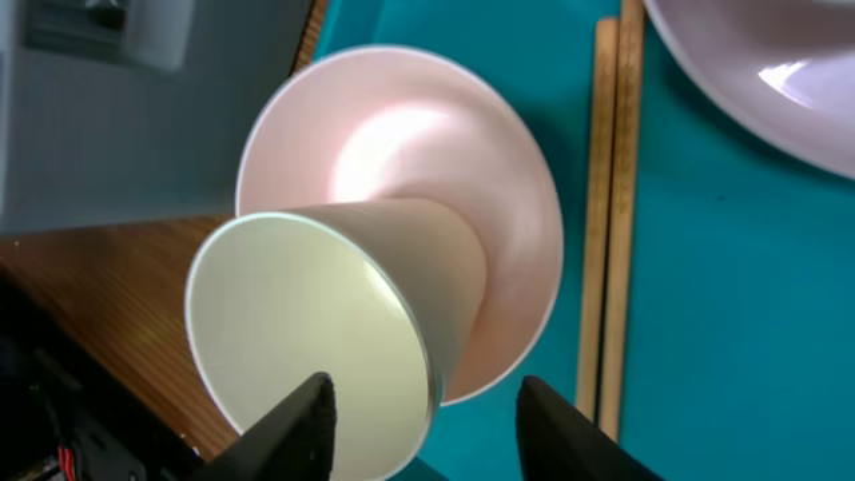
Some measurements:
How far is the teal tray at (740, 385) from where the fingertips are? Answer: About 12.9 centimetres.
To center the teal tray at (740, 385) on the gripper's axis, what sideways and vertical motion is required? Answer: 11.3 centimetres to the right / 4.1 centimetres down.
